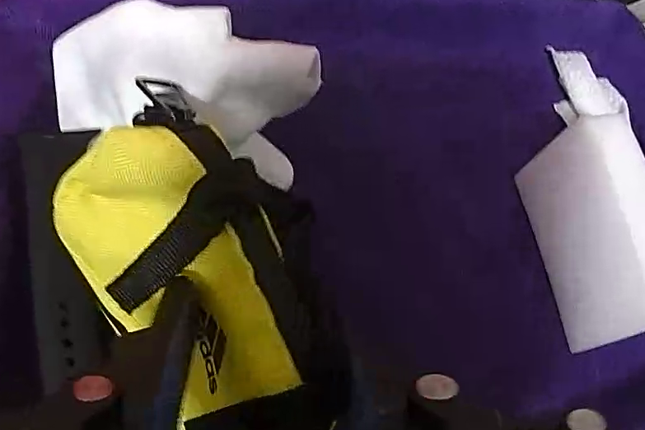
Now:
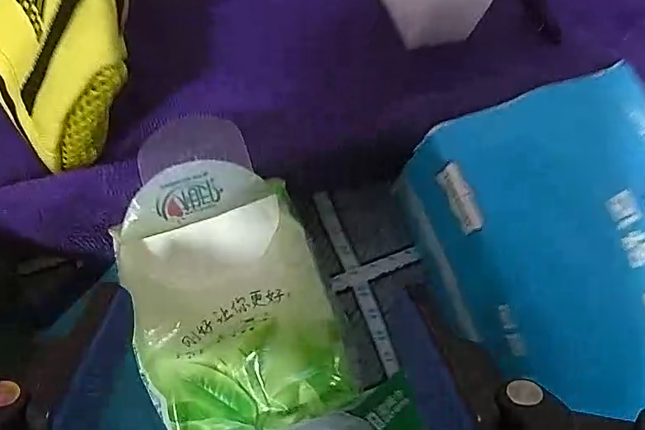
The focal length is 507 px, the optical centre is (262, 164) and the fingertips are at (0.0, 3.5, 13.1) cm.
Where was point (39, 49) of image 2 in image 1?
[214, 383]
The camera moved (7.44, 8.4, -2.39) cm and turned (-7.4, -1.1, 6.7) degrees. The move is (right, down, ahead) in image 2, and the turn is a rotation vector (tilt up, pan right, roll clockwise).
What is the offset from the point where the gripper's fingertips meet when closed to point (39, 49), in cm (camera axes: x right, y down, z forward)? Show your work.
Match in image 1: (214, 383)
Lens distortion: too large to triangulate
Depth by eye ≈ 15.3 cm
Right of the camera ≈ -7.4 cm
Down from the camera ≈ -3.8 cm
From the fingertips = (right, down, depth) - fingertips = (-7.4, -3.8, 15.3) - (0.0, 3.5, 13.1) = (-7.4, -7.3, 2.2) cm
Between the fingers? no
